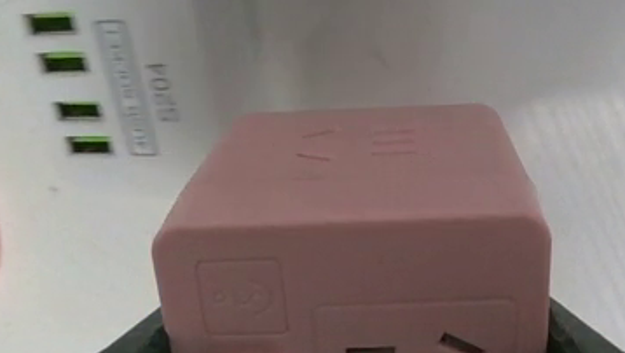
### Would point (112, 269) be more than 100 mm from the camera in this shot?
yes

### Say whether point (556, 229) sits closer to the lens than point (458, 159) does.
no

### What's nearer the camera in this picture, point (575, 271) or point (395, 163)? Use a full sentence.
Of point (575, 271) and point (395, 163), the shallower in depth is point (395, 163).

